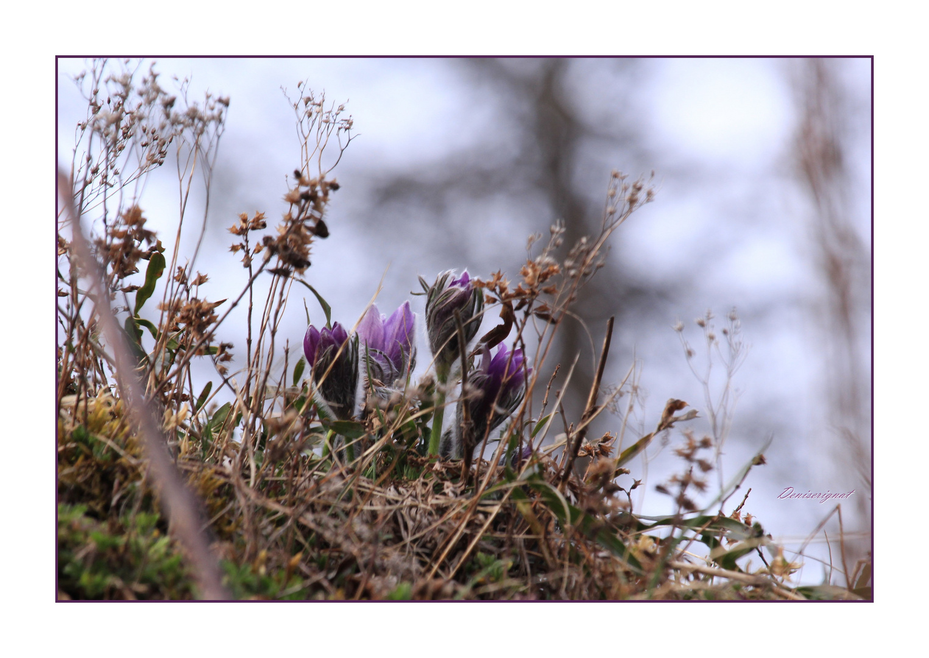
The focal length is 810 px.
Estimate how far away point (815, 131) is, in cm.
42.1
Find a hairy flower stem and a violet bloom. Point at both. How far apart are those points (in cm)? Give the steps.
Hairy flower stem: pixel (438, 407), depth ~ 27.9 cm
Violet bloom: pixel (488, 399), depth ~ 28.9 cm
Difference across the image ~ 1.8 cm
Depth difference = 28.9 - 27.9 = 1.0 cm
Total distance = sqrt(difference across the image**2 + depth difference**2) = sqrt(1.8**2 + 1.0**2) = 2.1 cm
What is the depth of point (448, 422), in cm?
30.9
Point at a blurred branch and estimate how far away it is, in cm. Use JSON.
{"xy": [147, 423], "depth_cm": 22.9}
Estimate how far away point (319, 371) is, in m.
0.304
